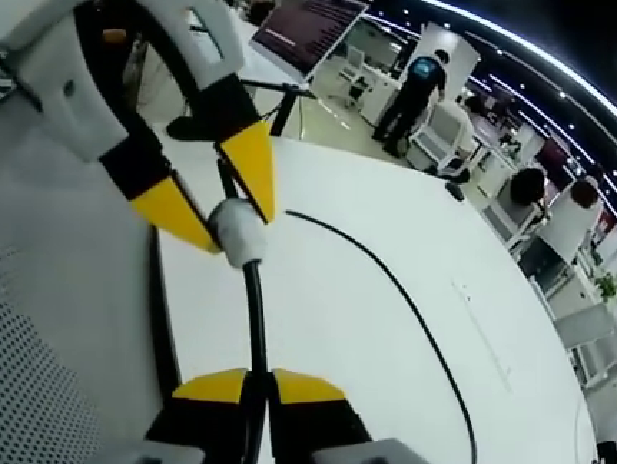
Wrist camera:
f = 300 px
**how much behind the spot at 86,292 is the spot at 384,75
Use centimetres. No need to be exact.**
411

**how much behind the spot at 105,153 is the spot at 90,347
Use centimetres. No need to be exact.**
12

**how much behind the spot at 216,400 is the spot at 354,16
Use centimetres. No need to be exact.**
45

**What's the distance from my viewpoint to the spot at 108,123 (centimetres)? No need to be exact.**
9

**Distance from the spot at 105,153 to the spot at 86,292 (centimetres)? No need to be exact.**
24

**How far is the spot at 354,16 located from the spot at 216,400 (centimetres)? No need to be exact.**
70

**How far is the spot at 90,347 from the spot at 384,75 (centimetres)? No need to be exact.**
514

